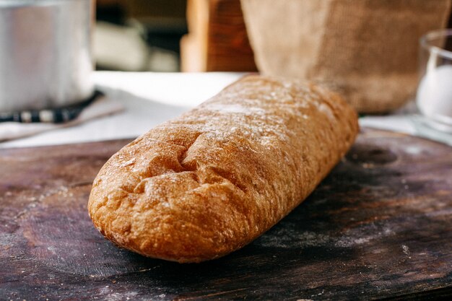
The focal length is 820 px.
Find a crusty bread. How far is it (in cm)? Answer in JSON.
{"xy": [222, 170], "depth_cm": 57.8}
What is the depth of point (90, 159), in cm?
75.4
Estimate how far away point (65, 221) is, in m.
0.632
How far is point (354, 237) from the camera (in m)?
0.624
